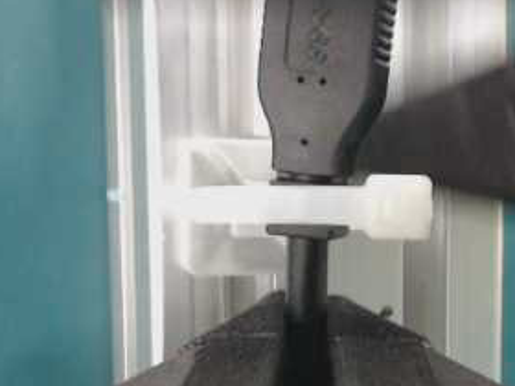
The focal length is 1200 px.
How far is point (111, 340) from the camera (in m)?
0.199
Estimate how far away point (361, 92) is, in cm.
15.1
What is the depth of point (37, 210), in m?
0.192
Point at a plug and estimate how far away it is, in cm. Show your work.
Position in the image: (326, 61)
Edge pixels: (258, 69), (386, 81)
Apparent size = √((386 - 258)² + (81 - 69)²) = 129 px
True size ≈ 1.6 cm
Depth = focal length × true size / apparent size = 1200 × 1.6 / 129 = 14.9 cm
